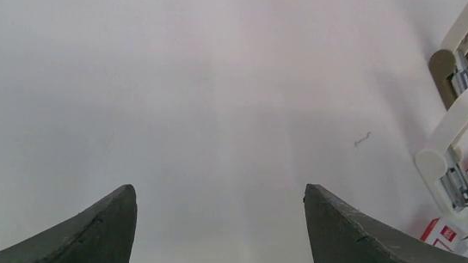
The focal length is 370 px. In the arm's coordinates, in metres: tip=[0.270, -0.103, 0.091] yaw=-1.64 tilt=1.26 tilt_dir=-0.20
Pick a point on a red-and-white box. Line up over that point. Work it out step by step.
Red-and-white box: pixel (444, 235)
Spot straight below the gripper: (172, 225)
Error right in the picture ≈ 0.207 m
Error up in the picture ≈ -0.001 m
Picture right, in the arm's axes = (cos(yaw), sin(yaw)) = (cos(-1.64), sin(-1.64)) = (-0.069, -0.998)
Picture up, in the arm's axes = (-sin(yaw), cos(yaw)) = (0.998, -0.069)
Move = error right × picture right + error up × picture up = 0.207 × (-0.069, -0.998) + (-0.001) × (0.998, -0.069) = (-0.015, -0.207) m
New position = tip + move = (0.270, -0.103) + (-0.015, -0.207) = (0.255, -0.310) m
Length of the move = √((-0.015)² + (-0.207)²) = 0.208 m
Lined up to begin with (within 0.02 m)? 0.208 ≥ 0.02, so no
